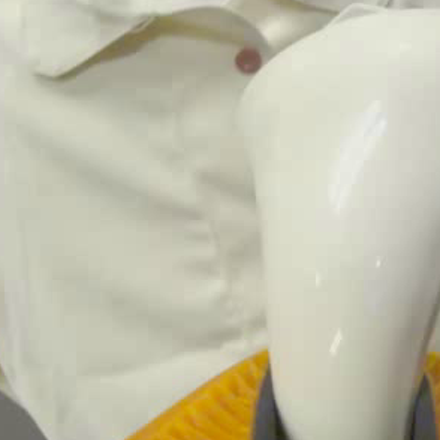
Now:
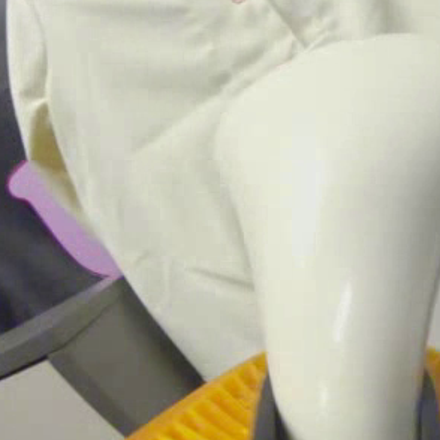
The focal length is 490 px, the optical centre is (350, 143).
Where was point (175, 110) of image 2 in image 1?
[137, 356]
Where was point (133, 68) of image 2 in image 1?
[86, 283]
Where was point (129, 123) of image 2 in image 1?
[70, 351]
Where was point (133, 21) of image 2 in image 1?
[98, 208]
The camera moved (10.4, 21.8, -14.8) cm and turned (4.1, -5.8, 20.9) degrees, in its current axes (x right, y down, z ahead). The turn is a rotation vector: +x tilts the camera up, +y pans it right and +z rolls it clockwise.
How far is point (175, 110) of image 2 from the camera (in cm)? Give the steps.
Match in image 1: (137, 356)
Lens distortion: too large to triangulate
Estimated depth ≈ 38.1 cm
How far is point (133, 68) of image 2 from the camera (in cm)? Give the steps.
Match in image 1: (86, 283)
Lens distortion: too large to triangulate
Estimated depth ≈ 38.0 cm
